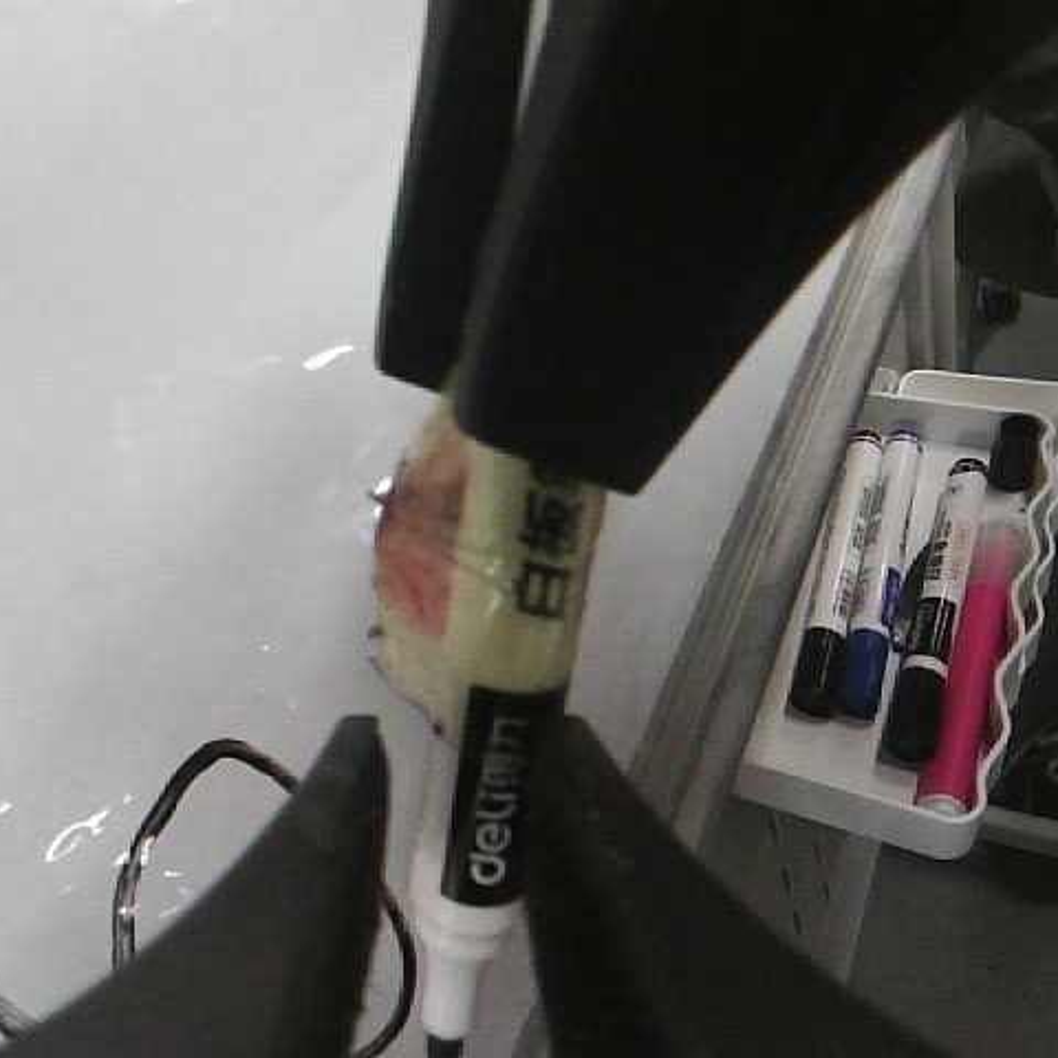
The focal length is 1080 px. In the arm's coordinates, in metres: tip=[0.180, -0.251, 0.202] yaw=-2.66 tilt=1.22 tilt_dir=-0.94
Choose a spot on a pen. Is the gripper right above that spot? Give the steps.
Pen: pixel (818, 671)
Where the gripper would land: (492, 853)
Offset right in the image ≈ 0.055 m
Offset up in the image ≈ 0.211 m
Image right, in the arm's axes = (cos(yaw), sin(yaw)) = (cos(-2.66), sin(-2.66)) = (-0.886, -0.463)
Image up, in the arm's axes = (-sin(yaw), cos(yaw)) = (0.463, -0.886)
Move = offset right × image right + offset up × image up = 0.055 × (-0.886, -0.463) + 0.211 × (0.463, -0.886) = (0.049, -0.212) m
Goal = tip + move = (0.180, -0.251) + (0.049, -0.212) = (0.229, -0.463) m
Length of the move = √(0.049² + (-0.212)²) = 0.218 m
Lined up (within 0.02 m)? 0.218 ≥ 0.02, so no
